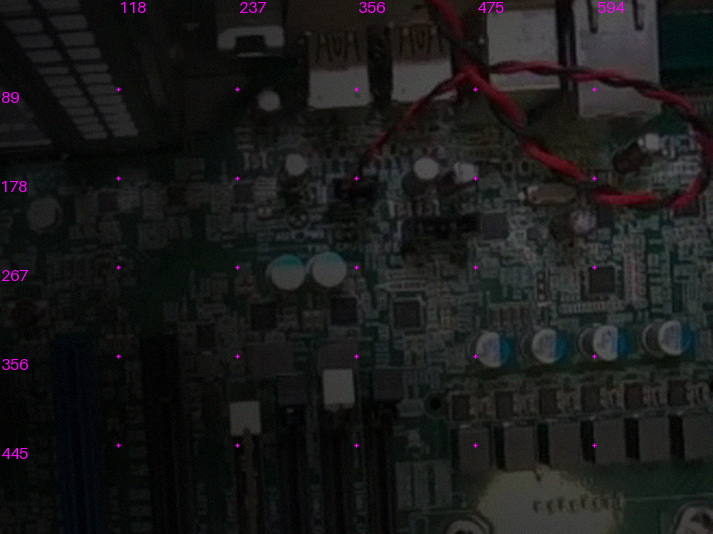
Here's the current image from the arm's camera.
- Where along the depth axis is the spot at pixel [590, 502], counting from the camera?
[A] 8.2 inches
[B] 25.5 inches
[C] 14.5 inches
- [A]
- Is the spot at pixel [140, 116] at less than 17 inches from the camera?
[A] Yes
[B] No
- [A]
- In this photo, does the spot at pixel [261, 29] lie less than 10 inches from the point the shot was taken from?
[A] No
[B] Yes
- [B]
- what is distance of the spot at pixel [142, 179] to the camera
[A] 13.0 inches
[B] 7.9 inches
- [B]
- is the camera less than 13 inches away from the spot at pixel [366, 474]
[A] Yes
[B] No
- [A]
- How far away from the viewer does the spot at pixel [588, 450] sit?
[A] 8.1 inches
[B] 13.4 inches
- [A]
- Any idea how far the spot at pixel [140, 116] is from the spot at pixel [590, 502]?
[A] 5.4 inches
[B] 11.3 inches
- [A]
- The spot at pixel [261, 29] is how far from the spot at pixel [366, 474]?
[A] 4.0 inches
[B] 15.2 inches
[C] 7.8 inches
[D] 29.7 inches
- [A]
